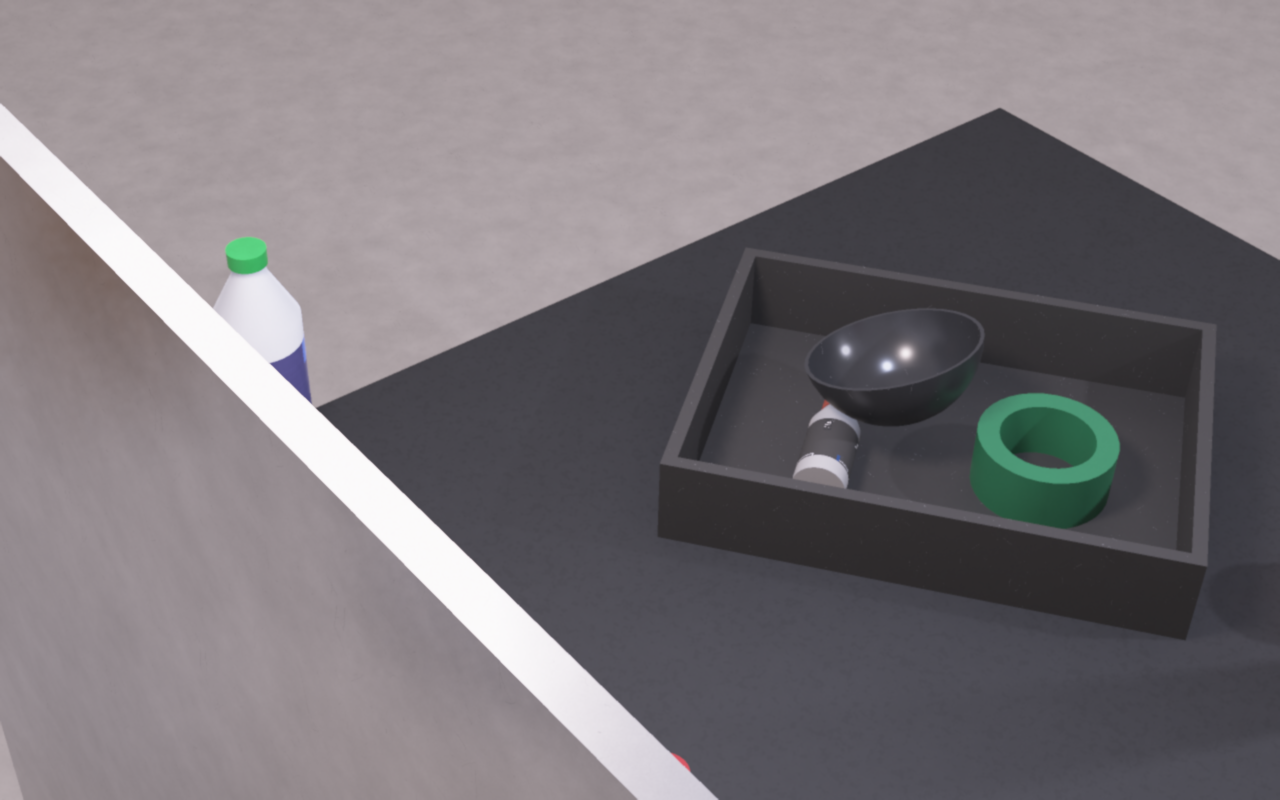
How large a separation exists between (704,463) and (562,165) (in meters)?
2.19

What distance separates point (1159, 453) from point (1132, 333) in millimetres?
106

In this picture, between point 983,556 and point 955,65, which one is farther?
point 955,65

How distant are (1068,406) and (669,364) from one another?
34.1cm

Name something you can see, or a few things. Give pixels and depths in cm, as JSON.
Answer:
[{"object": "bottle", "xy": [828, 448], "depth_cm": 144.6}]

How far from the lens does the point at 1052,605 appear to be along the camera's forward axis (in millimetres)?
1367

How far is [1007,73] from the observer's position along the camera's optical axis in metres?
3.82

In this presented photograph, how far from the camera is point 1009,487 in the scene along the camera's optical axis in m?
1.43

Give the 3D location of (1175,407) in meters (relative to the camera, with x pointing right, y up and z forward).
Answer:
(0.453, -0.006, 1.563)

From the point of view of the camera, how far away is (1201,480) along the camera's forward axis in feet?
4.53

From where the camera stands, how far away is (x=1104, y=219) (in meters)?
1.79

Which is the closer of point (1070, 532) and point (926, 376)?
point (1070, 532)

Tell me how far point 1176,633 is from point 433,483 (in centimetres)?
58.0

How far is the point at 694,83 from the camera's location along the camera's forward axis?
3.76m

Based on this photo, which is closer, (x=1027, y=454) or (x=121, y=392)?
(x=121, y=392)

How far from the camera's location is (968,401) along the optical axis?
1564mm

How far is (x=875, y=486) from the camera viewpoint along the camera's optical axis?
1.48 m

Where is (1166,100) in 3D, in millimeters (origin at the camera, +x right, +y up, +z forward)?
(1067, 607, 3744)
